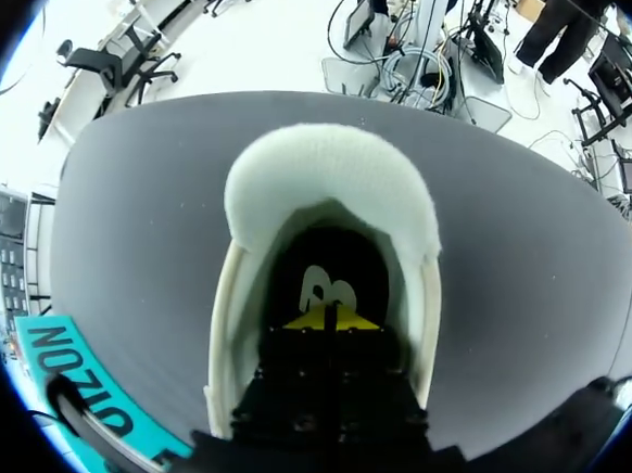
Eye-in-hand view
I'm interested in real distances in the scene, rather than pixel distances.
Point (199, 130) and point (316, 65) are 119 cm apart.
The vector from point (225, 171) to point (169, 346) has a length of 17 cm.
The picture puts point (169, 346) at a depth of 16 cm.
With point (225, 171) set to zero depth, point (316, 65) sits at 85 cm.
Measured in 3D, the distance from point (302, 289) to point (303, 191) is 6 cm.
Point (303, 191) appears at a camera distance of 8 cm.
